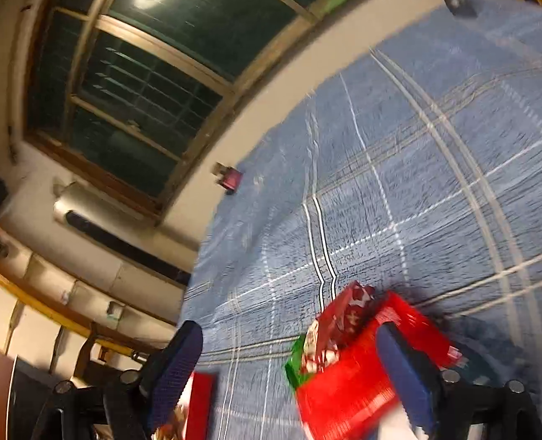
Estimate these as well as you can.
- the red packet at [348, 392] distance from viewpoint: 12.6 centimetres.
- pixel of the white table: Not visible.
